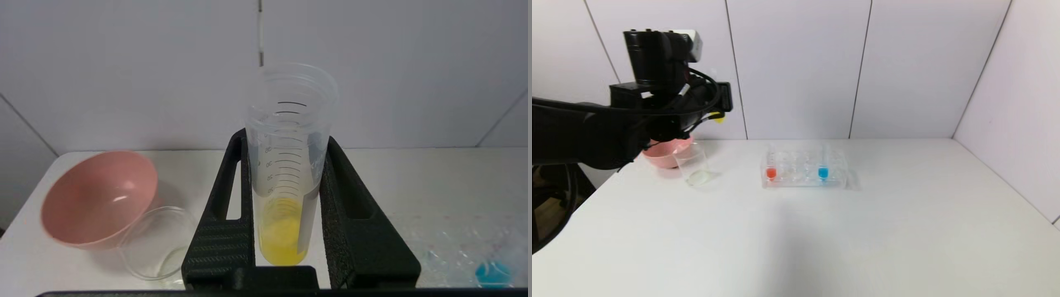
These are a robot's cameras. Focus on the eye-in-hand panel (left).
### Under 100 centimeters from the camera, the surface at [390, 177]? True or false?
true

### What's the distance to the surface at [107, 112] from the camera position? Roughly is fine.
approximately 44 centimeters

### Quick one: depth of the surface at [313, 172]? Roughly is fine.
approximately 10 centimeters

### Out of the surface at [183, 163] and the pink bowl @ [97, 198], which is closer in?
the pink bowl @ [97, 198]

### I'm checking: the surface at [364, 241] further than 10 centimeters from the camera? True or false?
false

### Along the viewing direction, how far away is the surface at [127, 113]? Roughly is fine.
approximately 44 centimeters

